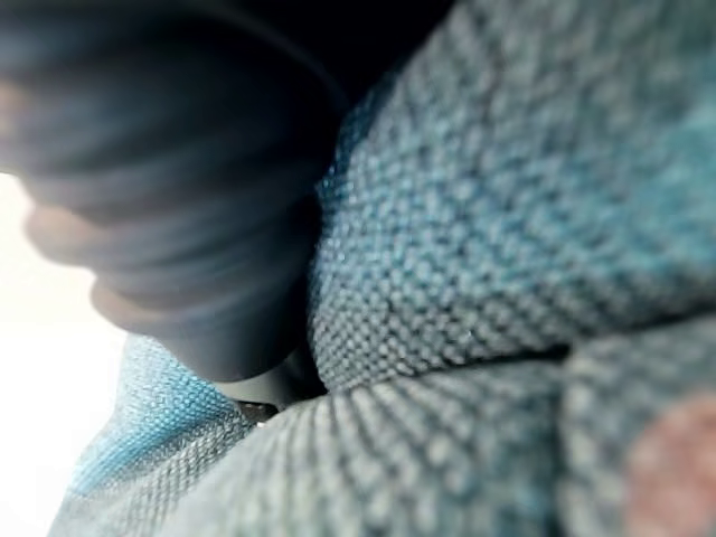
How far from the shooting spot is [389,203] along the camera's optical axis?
5.6cm

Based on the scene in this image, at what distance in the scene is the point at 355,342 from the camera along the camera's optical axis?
0.068m

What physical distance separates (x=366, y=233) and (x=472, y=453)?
0.038m

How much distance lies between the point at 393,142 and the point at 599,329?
40 millimetres

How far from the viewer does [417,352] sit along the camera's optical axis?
6.1 centimetres

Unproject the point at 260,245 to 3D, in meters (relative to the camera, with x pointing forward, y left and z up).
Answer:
(0.063, 0.017, 0.007)

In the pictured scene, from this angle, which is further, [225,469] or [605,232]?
[225,469]

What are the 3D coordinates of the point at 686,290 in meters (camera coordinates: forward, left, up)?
(0.036, -0.036, -0.001)

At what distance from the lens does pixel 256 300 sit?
0.228 feet

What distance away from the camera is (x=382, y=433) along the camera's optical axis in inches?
2.05

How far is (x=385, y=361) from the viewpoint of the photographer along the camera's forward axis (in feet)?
0.214

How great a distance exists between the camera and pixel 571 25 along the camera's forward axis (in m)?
0.036

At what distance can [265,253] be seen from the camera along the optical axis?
0.064 m

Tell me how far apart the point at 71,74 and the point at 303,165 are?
33mm

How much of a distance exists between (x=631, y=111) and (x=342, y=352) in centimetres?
5.7

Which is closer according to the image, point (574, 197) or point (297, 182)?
point (574, 197)

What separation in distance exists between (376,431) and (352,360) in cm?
1.8

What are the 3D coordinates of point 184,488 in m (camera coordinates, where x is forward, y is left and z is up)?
(0.074, 0.036, -0.045)

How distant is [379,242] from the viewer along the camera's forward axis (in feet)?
0.194

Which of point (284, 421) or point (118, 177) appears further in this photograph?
point (284, 421)

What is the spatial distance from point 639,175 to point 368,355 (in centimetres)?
4.9
